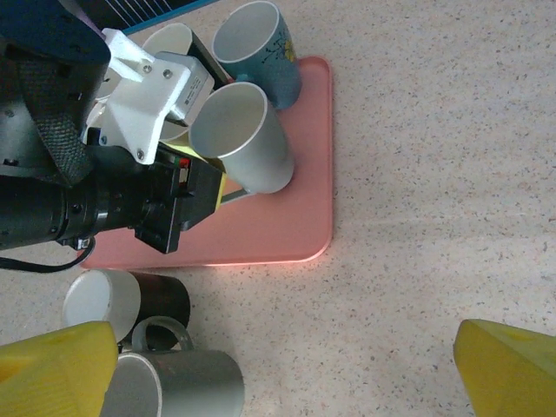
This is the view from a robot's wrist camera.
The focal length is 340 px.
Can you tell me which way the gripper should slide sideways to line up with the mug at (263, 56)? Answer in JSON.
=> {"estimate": "left"}
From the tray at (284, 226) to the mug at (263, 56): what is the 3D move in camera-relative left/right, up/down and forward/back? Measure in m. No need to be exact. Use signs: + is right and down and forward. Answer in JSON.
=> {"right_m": -0.02, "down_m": -0.17, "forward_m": -0.03}
